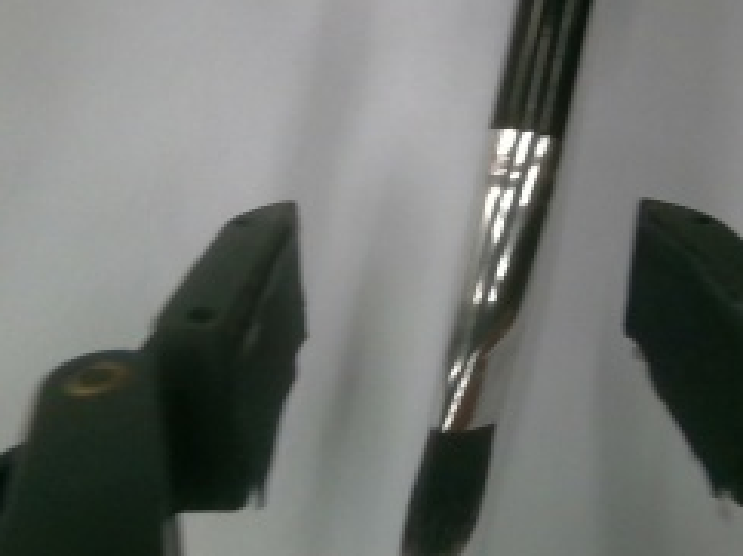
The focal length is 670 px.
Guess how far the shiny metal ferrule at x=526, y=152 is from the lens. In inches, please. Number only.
4.1
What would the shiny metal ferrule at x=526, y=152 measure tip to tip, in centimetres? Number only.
4.7
